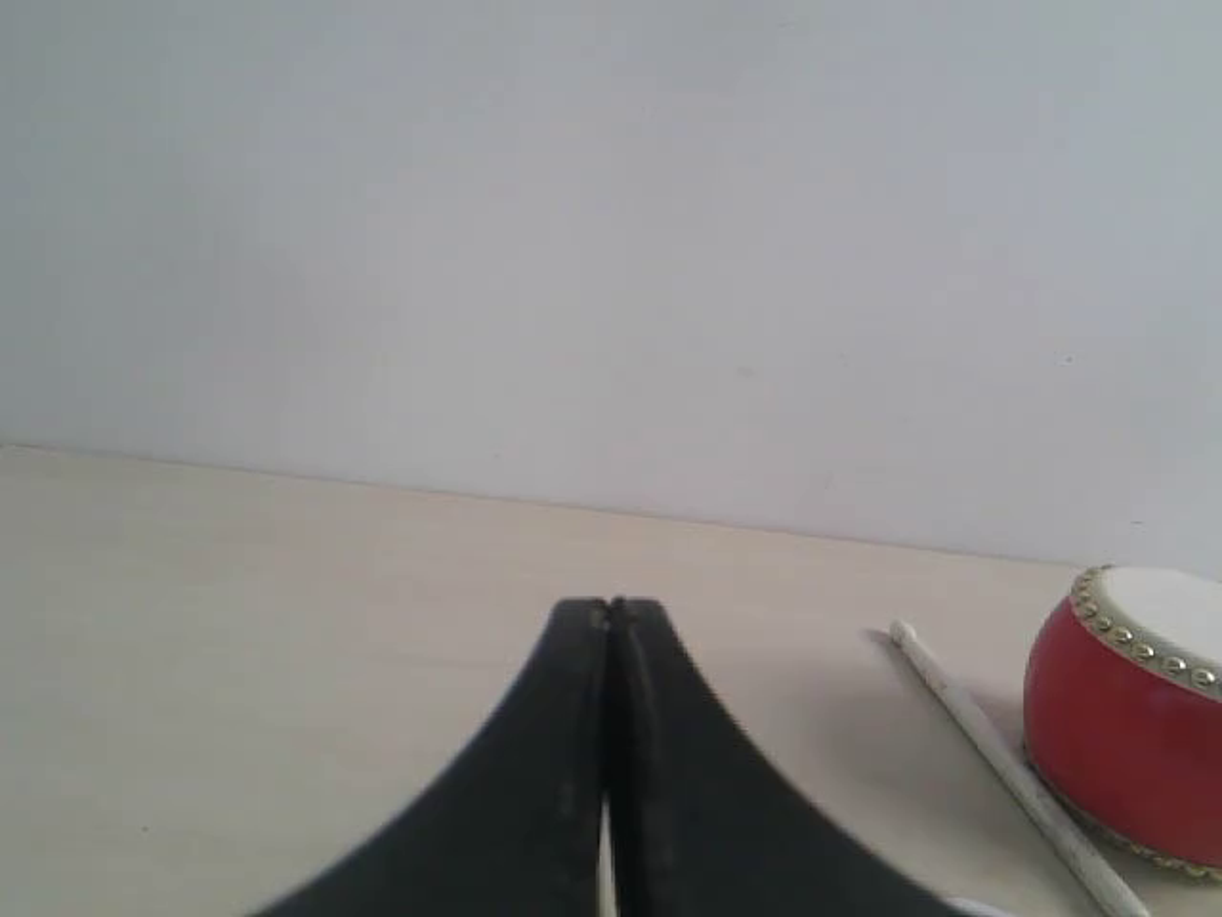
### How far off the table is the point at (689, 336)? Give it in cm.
14.2 centimetres

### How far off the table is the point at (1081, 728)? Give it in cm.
6.5 centimetres

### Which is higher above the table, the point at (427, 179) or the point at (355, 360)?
The point at (427, 179)

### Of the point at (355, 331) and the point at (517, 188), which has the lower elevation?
The point at (355, 331)

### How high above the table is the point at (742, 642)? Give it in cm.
0.0 centimetres

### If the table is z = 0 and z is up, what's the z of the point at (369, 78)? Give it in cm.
28.3 centimetres

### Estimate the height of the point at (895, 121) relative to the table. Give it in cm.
30.5 centimetres

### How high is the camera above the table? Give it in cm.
29.5 centimetres

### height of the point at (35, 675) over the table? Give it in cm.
0.0 centimetres

